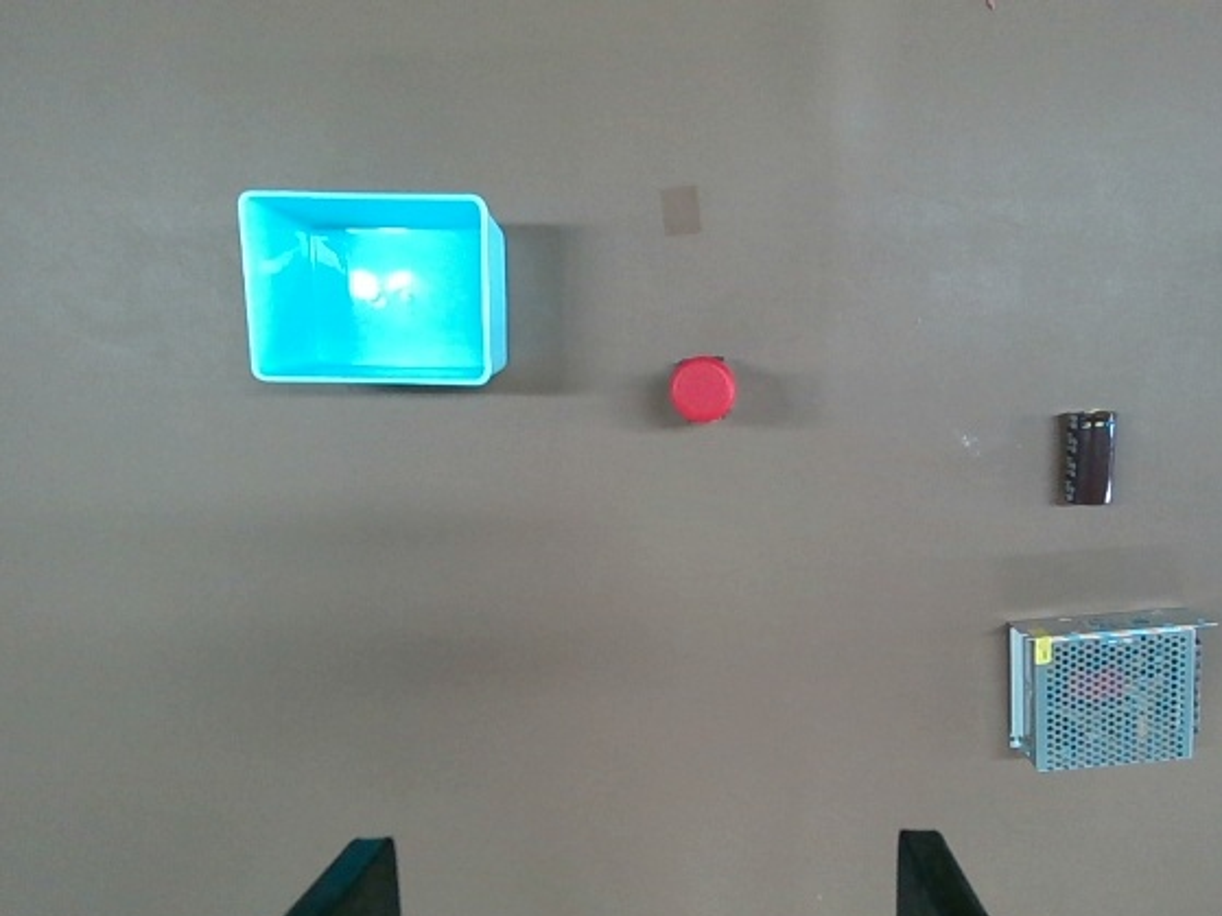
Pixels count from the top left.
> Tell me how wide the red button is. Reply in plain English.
About 3.9cm across.
